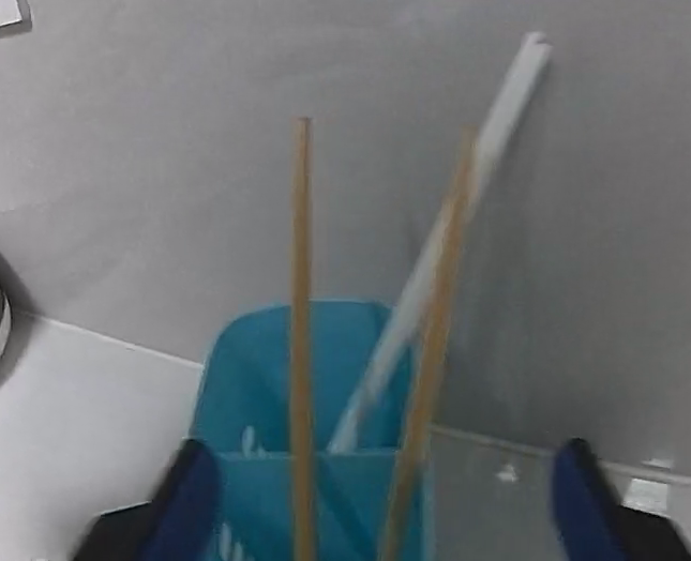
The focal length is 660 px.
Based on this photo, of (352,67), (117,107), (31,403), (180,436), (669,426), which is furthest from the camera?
(31,403)

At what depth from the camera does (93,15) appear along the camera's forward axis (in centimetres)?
28.3

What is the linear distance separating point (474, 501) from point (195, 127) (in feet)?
0.76

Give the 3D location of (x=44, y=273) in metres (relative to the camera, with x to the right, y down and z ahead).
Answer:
(-0.223, -0.006, 0.453)

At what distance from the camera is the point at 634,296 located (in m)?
0.25

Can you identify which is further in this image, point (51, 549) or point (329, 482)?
point (51, 549)

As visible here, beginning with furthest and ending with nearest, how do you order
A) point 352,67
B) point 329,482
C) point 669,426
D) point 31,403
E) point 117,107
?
1. point 31,403
2. point 117,107
3. point 669,426
4. point 352,67
5. point 329,482

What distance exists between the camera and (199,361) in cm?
43.0

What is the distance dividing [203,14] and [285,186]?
0.09 metres

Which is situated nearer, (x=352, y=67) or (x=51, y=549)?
(x=352, y=67)

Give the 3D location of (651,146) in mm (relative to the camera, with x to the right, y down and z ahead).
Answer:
(107, -48, 212)

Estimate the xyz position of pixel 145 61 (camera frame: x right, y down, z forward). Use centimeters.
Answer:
(-9.4, -10.2, 28.8)

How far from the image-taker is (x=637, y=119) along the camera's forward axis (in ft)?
0.68

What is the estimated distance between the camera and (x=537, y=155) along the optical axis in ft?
0.77

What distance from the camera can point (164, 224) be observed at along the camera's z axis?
0.35 metres

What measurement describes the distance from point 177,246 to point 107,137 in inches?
2.86

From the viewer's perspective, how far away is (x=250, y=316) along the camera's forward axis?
0.850 ft

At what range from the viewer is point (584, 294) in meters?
0.26

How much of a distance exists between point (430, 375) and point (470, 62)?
0.11m

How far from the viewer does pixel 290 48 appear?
0.25 metres

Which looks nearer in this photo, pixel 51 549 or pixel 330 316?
pixel 330 316

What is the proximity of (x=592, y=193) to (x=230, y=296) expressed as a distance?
211 millimetres

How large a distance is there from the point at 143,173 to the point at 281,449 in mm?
161
